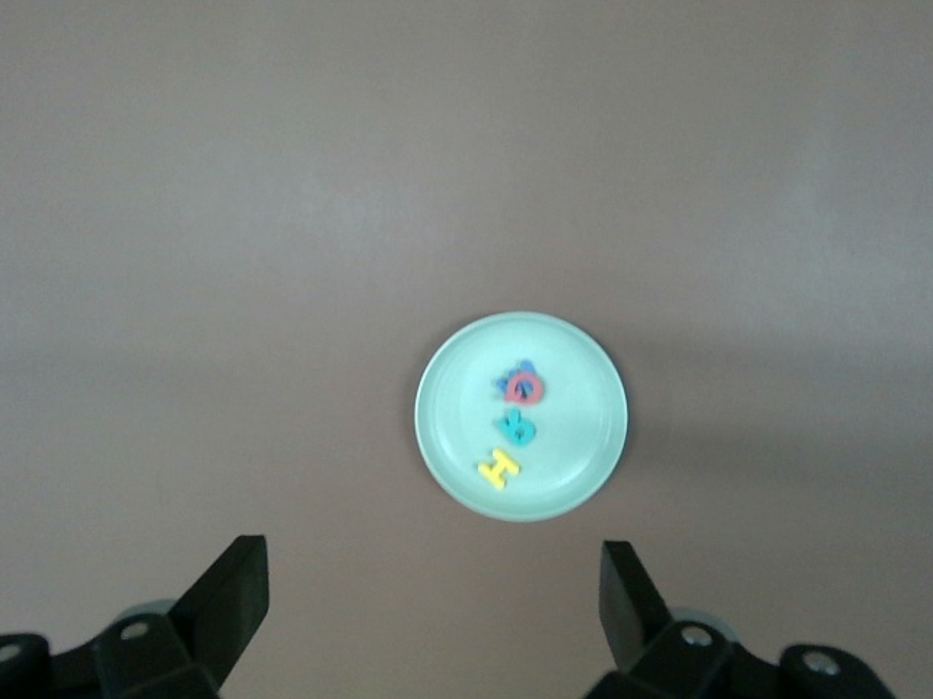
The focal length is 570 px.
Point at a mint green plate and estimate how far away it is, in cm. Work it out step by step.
Position in the image: (572, 455)
Edge pixels: (414, 416), (627, 416)
Size in pixels = 627 - 414 = 213 px
Actual size ~ 20.0 cm
Depth = focal length * actual size / size in pixels = 570 * 20.0 / 213 = 53.5 cm
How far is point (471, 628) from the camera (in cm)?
59.3
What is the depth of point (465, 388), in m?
0.554
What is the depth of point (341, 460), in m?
0.578
